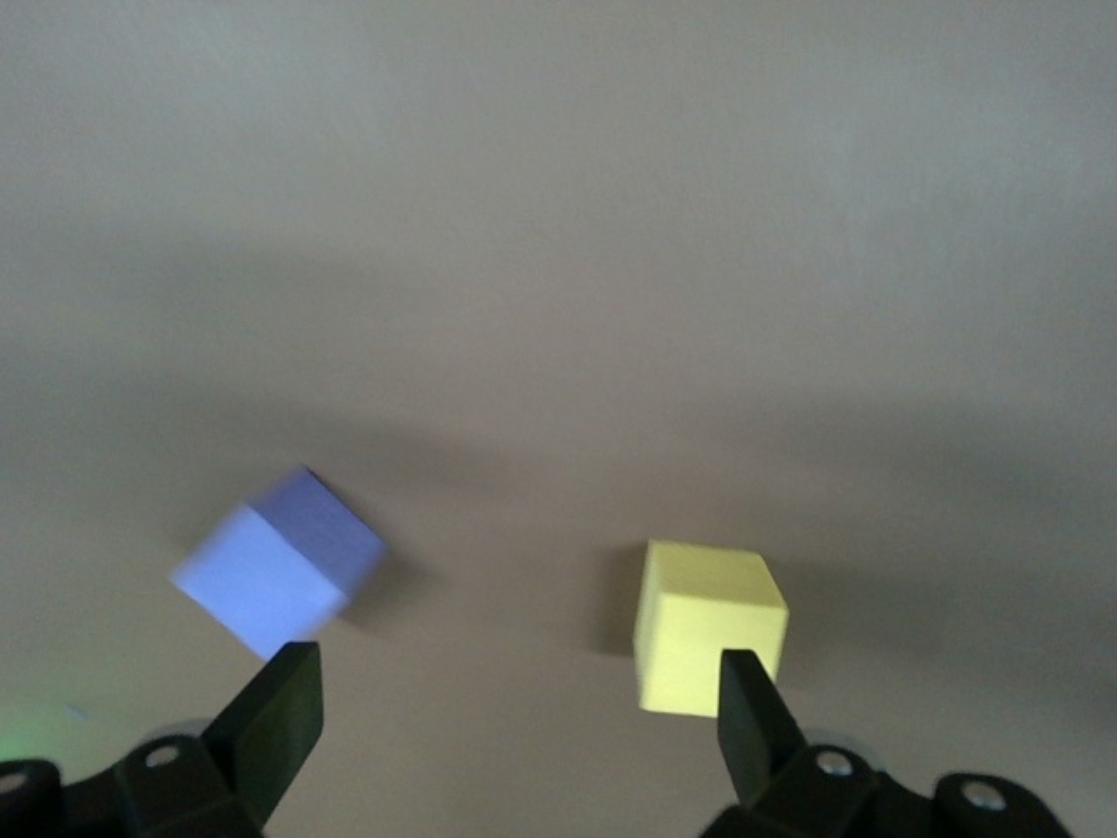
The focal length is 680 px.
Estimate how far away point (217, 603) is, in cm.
32.1
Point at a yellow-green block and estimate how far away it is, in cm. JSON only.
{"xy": [711, 601], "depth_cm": 30.9}
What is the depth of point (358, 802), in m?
0.424
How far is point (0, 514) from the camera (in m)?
0.380
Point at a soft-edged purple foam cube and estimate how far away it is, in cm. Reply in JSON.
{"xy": [285, 563], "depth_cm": 31.4}
